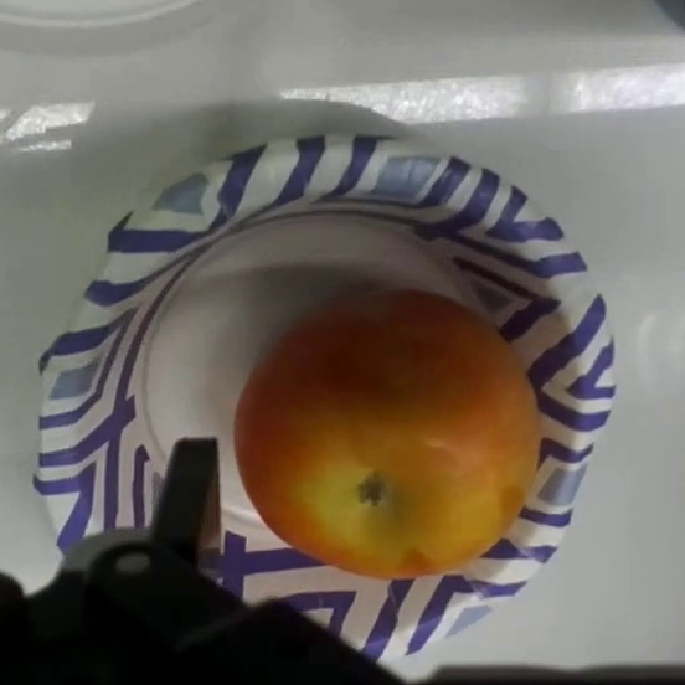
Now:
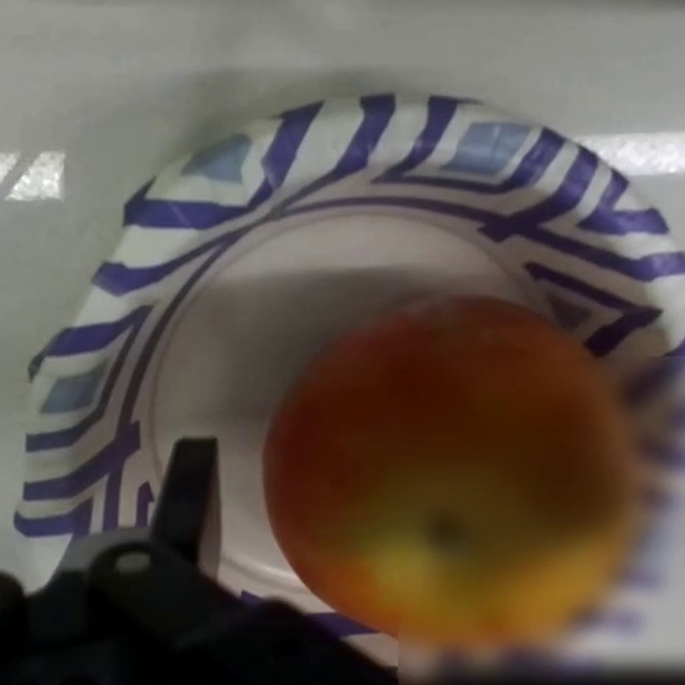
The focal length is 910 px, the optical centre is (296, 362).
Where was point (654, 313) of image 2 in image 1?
[554, 303]
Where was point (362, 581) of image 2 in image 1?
[312, 526]
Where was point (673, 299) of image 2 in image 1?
[568, 292]
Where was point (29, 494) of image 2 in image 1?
[43, 462]
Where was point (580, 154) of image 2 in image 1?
[484, 176]
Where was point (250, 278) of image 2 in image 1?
[220, 274]
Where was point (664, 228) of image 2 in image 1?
[559, 234]
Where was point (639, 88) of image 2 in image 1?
[552, 103]
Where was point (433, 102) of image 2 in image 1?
[358, 141]
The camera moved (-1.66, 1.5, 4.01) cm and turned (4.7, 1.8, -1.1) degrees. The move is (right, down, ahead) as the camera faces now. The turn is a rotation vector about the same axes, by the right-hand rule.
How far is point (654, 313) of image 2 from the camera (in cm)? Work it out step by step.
Same point in image 1: (554, 303)
Lens distortion: small
Corrected for the turn = (554, 303) rotated by (-4.7, -1.8, 1.1) degrees = (523, 383)
Disparity in x = 523 - 654 = -131 px
Pixels from centre = 523 - 296 = 227 px
Depth = (focal length × move right - pixels from centre × move ahead) / disparity = (910 × (-1.66) - 227 × 4.01) / (-131) = (-1510.6 - 910.27) / (-131) = -2420.87 / (-131) = 18.5 cm
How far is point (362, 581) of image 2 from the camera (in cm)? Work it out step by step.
Same point in image 1: (312, 526)
Lens distortion: small
Corrected for the turn = (312, 526) rotated by (-4.7, -1.8, 1.1) degrees = (279, 604)
Disparity in x = 279 - 362 = -83 px
Pixels from centre = 279 - 296 = -17 px
Depth = (focal length × move right - pixels from centre × move ahead) / disparity = (910 × (-1.66) - (-17) × 4.01) / (-83) = (-1510.6 - (-68.17)) / (-83) = -1442.43 / (-83) = 17.4 cm
